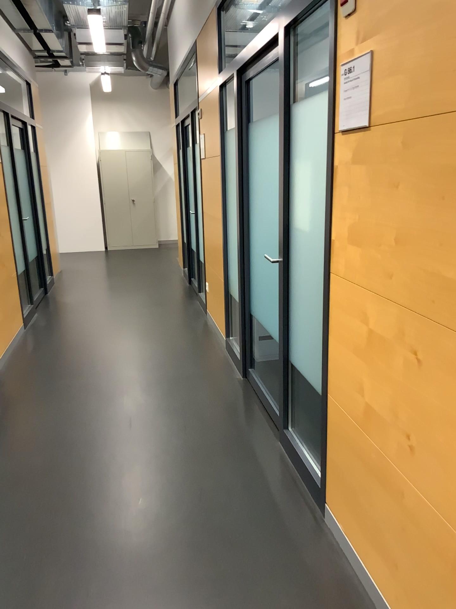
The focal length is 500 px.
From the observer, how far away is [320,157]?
6.58 feet

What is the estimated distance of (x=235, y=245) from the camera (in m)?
3.46

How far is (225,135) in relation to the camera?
3.38 m

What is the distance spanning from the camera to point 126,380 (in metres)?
3.66

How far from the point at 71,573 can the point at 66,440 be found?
1.04 m

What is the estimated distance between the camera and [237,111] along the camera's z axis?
3195 mm

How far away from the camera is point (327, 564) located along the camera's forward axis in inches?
75.2

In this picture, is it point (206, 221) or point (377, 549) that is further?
point (206, 221)

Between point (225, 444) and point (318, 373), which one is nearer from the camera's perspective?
point (318, 373)

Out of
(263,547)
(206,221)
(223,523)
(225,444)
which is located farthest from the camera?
(206,221)

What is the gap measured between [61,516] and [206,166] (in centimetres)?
329

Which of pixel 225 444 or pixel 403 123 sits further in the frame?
pixel 225 444

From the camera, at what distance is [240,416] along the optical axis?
311cm

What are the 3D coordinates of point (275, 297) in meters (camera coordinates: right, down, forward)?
(0.28, 0.00, 2.88)

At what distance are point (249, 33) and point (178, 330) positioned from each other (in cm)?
258

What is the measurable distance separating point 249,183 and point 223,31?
182cm

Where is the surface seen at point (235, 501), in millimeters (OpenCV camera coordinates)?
(37, 930, 2301)

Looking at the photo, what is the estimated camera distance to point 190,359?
4.06 meters

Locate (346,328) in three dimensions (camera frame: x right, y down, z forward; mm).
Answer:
(430, 109, 1811)

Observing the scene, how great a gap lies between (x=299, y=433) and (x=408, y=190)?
1.86 m

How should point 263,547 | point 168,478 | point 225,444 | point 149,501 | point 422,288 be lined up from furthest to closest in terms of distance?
1. point 225,444
2. point 168,478
3. point 149,501
4. point 263,547
5. point 422,288

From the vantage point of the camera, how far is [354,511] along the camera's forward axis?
1851mm

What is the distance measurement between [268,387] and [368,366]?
74.5 inches
